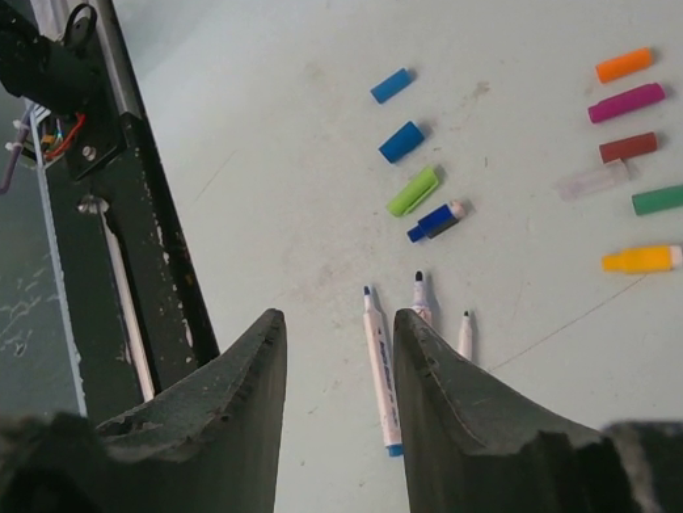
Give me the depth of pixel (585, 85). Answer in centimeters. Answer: Pixel (585, 85) sits about 36.4cm away.
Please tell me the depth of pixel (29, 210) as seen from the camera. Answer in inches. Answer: 23.1in, roughly.
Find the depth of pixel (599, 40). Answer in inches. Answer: Somewhere near 14.5in.
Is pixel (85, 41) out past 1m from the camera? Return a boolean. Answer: false
